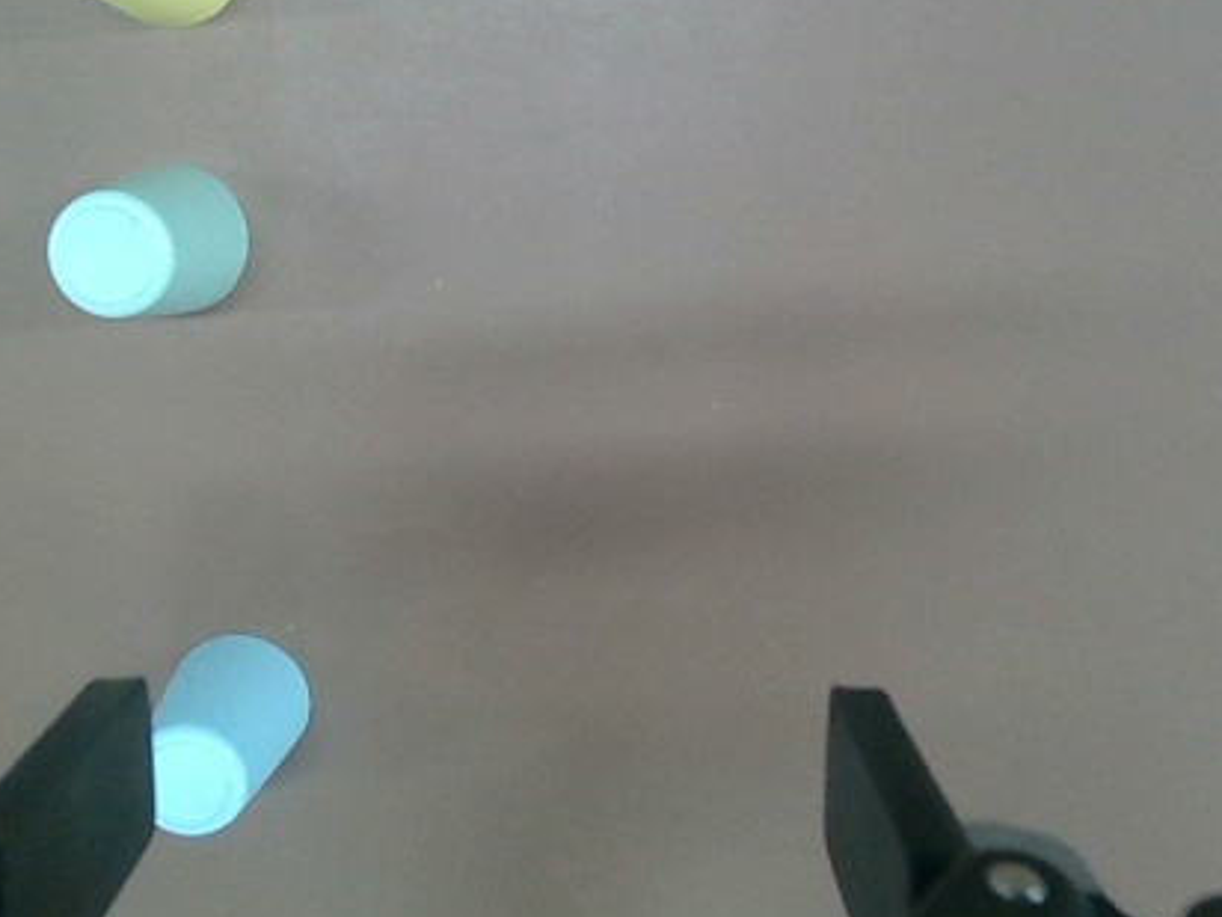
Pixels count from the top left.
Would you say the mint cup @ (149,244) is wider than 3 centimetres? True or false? True
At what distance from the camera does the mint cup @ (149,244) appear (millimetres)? That's 502 millimetres.
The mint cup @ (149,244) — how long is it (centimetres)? I'd put the mint cup @ (149,244) at 9.6 centimetres.
